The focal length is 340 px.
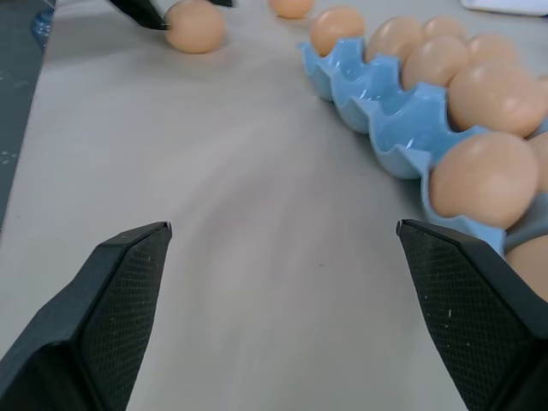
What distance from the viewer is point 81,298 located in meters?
0.060

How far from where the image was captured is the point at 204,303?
14.7cm

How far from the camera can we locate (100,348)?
0.060 metres

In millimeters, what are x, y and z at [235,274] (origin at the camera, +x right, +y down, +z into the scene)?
(-16, 33, 158)

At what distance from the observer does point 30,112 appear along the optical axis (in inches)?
9.17

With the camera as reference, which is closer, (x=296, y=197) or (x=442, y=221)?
(x=442, y=221)

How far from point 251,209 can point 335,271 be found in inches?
2.20

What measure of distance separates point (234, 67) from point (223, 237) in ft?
0.596

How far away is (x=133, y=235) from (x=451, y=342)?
0.078 metres

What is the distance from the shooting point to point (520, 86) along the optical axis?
0.593ft

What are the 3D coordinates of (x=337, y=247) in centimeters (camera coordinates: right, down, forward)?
(3.4, 2.2, 17.1)

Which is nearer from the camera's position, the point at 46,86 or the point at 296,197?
the point at 296,197

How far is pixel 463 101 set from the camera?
0.189m

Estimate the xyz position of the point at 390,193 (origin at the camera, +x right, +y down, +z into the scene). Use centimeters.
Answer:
(7.2, -0.6, 20.0)

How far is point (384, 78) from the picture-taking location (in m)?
0.229

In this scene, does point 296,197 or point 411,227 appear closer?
point 411,227

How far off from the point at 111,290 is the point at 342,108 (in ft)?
0.606

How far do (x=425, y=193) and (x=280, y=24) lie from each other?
0.925ft

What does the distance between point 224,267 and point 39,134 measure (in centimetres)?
16.0

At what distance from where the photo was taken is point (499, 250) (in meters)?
0.128

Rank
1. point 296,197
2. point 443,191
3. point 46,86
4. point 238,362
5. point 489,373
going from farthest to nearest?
point 46,86
point 296,197
point 443,191
point 238,362
point 489,373

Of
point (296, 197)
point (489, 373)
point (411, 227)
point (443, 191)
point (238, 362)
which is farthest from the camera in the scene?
point (296, 197)

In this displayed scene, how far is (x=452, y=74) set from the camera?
21.2cm
